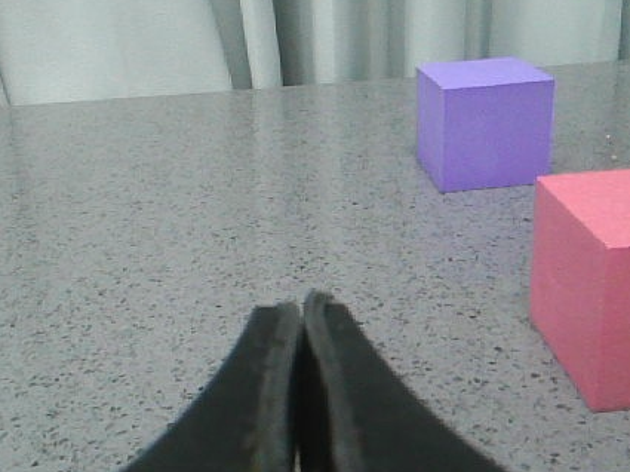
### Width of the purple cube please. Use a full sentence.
The span of the purple cube from edge to edge is 7.5 cm.

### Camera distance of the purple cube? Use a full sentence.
The range from the camera to the purple cube is 38.9 cm.

